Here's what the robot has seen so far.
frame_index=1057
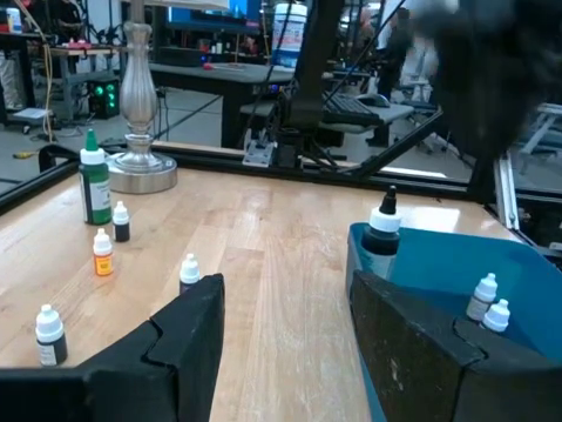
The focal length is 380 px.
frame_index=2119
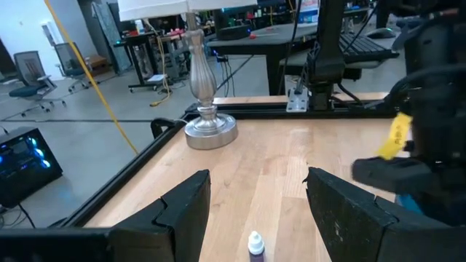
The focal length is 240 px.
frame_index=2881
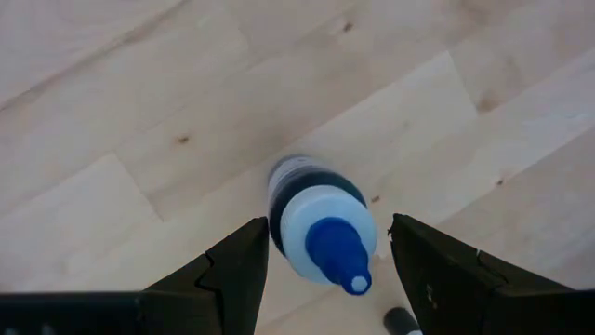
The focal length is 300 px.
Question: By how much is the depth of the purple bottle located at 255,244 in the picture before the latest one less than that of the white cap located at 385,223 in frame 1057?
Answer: 8.6 centimetres

